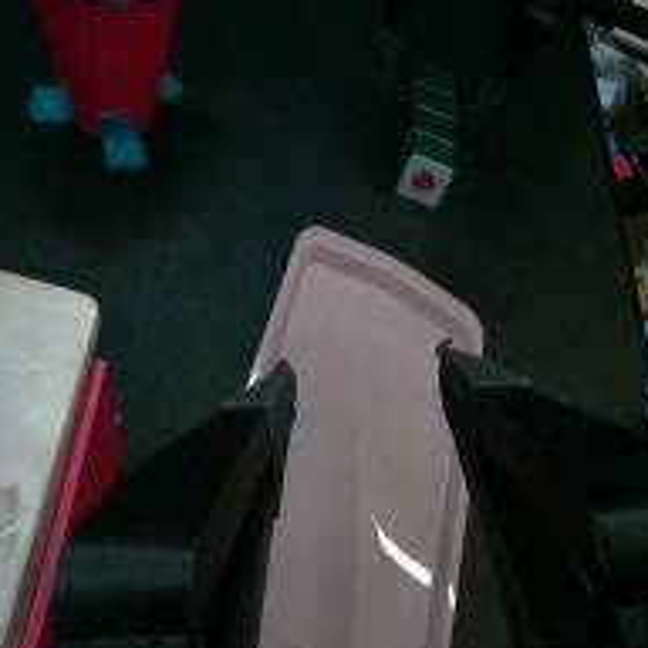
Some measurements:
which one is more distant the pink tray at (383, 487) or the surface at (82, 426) the pink tray at (383, 487)
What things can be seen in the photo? A tray, a ribbed container, a row of blocks, a box-like object and gripper fingers
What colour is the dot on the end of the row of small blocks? Red
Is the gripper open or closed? The gripper is open.
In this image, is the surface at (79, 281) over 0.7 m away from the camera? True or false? false
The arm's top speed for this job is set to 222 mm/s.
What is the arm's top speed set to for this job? The arm's top speed is set to 222 mm/s.
